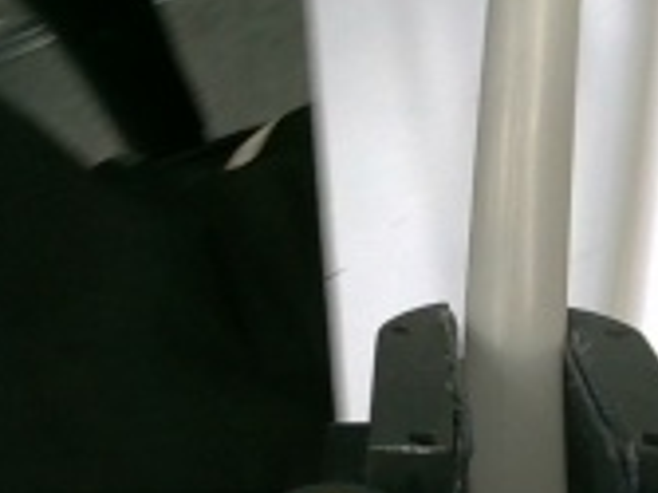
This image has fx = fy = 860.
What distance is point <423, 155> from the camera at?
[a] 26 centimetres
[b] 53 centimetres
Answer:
[a]
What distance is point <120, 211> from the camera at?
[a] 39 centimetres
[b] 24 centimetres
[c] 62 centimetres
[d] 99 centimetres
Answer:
[a]
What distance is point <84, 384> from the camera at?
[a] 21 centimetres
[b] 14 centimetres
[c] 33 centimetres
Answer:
[c]
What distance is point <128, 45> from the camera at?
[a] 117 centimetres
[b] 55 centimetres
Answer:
[b]
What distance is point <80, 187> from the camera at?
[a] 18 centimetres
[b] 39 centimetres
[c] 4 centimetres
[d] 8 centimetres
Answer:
[b]
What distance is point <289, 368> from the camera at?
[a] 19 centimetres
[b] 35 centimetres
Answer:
[b]
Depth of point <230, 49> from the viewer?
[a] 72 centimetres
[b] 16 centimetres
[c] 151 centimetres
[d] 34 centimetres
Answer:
[c]
